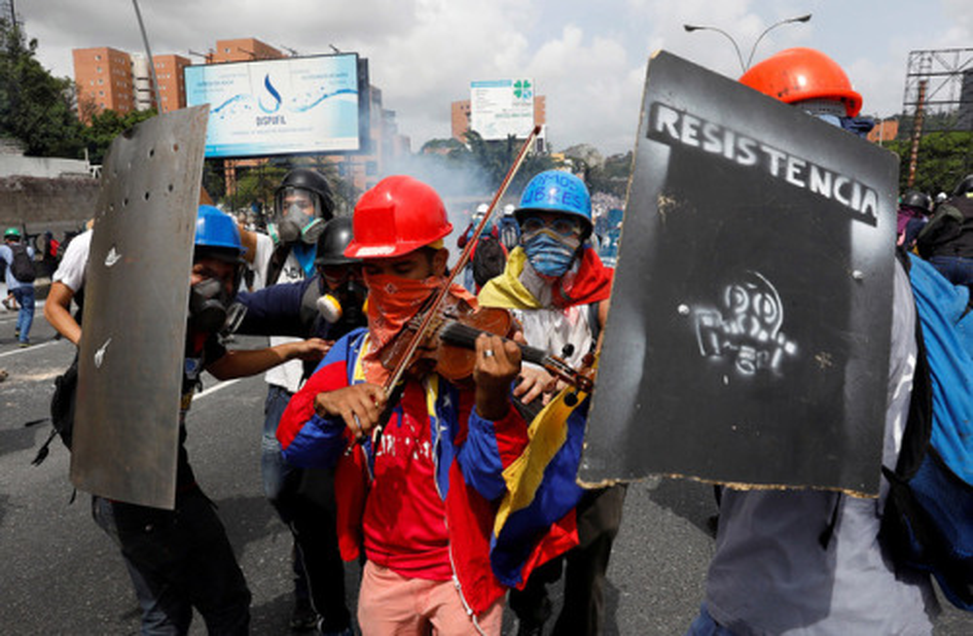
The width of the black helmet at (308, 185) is 0.20 metres.
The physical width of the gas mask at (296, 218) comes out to 0.19 metres.
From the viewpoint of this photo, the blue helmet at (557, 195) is 2.44 metres away.
